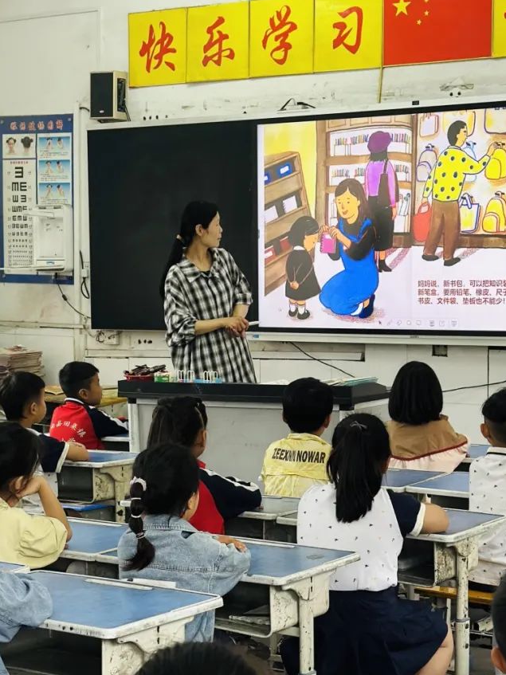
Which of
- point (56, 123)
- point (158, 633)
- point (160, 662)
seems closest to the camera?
point (160, 662)

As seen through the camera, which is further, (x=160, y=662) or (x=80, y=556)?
(x=80, y=556)

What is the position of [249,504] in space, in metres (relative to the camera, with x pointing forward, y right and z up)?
(3.60, -0.01, -0.47)

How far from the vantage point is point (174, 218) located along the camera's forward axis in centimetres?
716

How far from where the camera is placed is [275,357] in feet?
22.7

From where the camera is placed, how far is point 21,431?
3.12 meters

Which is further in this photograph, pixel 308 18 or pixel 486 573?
pixel 308 18

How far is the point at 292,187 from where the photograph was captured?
672 cm

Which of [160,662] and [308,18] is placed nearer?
[160,662]

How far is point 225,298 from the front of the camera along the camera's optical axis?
5.31m

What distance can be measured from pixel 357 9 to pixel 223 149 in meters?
1.01

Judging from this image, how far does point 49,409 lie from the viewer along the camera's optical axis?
7284 mm

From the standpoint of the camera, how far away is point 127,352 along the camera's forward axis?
7.47 meters

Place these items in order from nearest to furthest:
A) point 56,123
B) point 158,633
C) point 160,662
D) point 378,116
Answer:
point 160,662 < point 158,633 < point 378,116 < point 56,123

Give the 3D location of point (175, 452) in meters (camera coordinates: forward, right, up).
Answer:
(2.87, -0.17, -0.26)

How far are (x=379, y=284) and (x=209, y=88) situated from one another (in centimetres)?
154

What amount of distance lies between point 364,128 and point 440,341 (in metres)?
1.13

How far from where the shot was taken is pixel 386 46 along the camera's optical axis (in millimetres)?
6510

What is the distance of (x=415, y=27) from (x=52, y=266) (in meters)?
2.62

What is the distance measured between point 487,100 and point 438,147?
324mm

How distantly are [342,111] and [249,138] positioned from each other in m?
0.59

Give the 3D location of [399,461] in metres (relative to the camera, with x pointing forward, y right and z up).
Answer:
(4.56, 0.52, -0.44)

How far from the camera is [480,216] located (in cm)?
616
